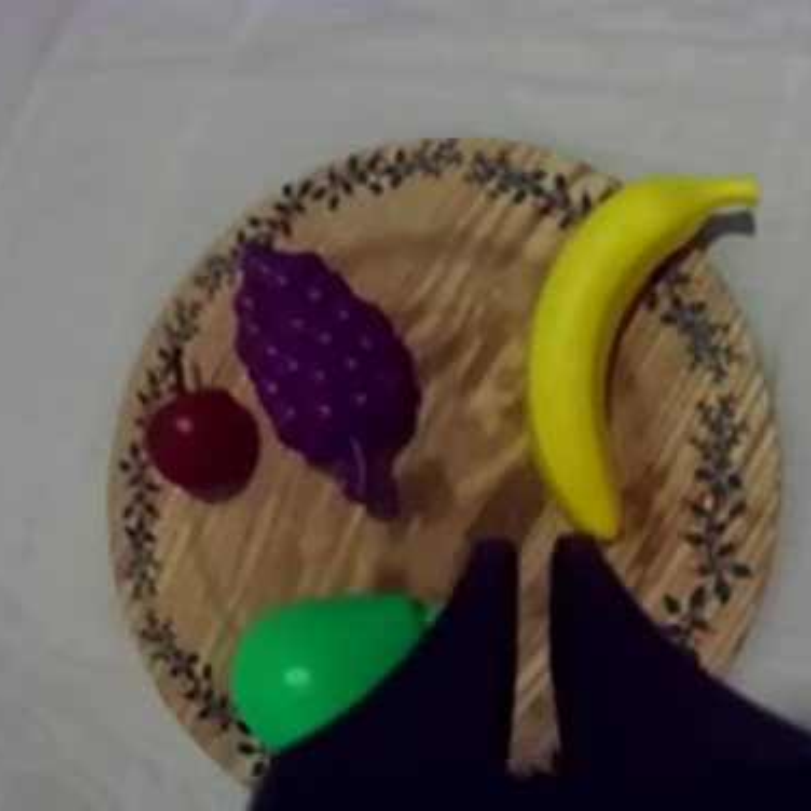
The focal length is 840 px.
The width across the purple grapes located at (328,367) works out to 7 cm.
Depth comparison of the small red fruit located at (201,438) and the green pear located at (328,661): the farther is the small red fruit.
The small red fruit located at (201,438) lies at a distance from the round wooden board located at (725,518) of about 24 cm.
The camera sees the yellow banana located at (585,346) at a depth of 33 cm.
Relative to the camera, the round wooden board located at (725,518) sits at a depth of 33 cm.
